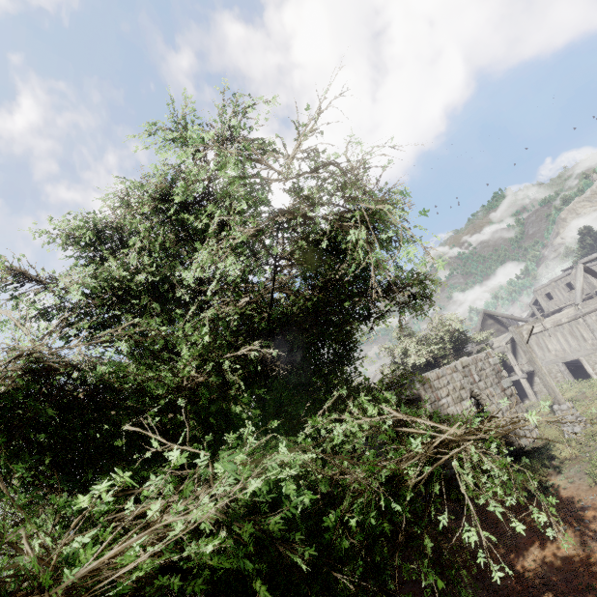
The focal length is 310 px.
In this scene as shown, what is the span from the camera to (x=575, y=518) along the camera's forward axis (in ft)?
28.1

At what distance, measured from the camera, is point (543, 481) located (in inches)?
412

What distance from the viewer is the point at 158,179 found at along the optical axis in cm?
467

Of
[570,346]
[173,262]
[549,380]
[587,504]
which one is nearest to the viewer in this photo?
[173,262]

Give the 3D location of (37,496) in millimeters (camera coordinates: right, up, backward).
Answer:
(-2029, -1529, -2395)

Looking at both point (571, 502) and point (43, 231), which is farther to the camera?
point (571, 502)

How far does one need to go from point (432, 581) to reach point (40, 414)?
313 cm

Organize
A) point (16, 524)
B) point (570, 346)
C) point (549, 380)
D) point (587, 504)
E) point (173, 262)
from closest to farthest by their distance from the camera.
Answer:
point (16, 524) < point (173, 262) < point (587, 504) < point (549, 380) < point (570, 346)

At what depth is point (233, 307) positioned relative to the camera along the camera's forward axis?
4.73m

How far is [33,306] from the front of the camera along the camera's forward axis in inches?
135

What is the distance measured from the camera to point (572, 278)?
34.0 m

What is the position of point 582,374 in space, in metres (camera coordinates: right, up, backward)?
(22.56, -5.99, -24.59)

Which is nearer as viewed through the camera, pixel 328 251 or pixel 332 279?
pixel 328 251

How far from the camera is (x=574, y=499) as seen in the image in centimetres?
928

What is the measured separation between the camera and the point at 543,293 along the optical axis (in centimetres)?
3667

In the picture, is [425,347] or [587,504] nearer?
[587,504]

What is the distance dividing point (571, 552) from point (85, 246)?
13105 mm

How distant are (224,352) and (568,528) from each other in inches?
419

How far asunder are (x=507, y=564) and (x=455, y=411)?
602cm

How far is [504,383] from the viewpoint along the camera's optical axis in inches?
621

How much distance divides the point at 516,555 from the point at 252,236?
11.2m

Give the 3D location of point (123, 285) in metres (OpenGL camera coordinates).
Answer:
(-2.90, 0.22, -5.10)

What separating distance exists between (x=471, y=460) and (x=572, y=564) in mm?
8852
